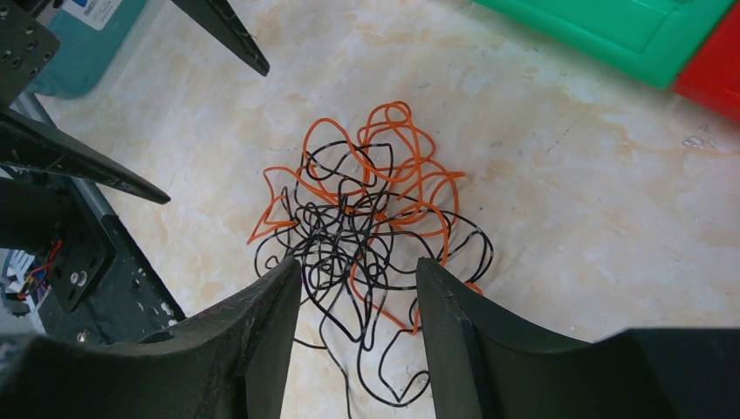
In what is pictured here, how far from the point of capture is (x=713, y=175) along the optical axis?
0.16m

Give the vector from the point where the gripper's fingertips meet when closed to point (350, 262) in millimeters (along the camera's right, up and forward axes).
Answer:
(-8, -10, 80)

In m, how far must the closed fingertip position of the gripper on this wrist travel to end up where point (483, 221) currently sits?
0.09

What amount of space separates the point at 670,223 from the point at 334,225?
6.81 inches

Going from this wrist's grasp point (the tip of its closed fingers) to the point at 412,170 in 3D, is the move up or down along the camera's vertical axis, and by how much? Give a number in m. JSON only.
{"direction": "up", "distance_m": 0.045}

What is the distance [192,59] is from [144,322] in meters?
0.23

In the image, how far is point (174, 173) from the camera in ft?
1.05

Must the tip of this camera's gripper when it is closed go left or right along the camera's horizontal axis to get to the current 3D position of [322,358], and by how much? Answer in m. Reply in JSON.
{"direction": "left", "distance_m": 0.025}

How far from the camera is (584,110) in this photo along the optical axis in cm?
19.1

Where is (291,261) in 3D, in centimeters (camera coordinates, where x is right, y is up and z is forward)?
(-2.9, -1.8, 13.7)

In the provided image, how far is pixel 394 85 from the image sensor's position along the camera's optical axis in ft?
0.80

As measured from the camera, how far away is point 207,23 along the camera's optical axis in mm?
185

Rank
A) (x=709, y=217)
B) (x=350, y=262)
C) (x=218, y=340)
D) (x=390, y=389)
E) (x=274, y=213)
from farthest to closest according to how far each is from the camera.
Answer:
(x=274, y=213) → (x=350, y=262) → (x=390, y=389) → (x=709, y=217) → (x=218, y=340)

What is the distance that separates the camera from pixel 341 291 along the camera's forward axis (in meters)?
0.23

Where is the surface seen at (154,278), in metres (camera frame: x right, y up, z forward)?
(-0.176, -0.055, 0.306)

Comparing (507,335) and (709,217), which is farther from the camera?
(709,217)

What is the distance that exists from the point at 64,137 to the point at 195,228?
136mm

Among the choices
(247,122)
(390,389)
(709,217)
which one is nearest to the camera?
(709,217)

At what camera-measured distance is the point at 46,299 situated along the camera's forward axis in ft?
1.15

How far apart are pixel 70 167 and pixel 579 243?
228mm

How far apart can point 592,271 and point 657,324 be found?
0.03 meters

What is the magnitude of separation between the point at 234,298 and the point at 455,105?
0.568ft

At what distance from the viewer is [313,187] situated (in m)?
0.25

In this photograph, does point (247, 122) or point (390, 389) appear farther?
point (247, 122)

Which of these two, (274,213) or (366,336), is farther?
(274,213)

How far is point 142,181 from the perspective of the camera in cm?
18.3

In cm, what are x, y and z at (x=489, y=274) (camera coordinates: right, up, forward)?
(6.1, -3.2, 19.5)
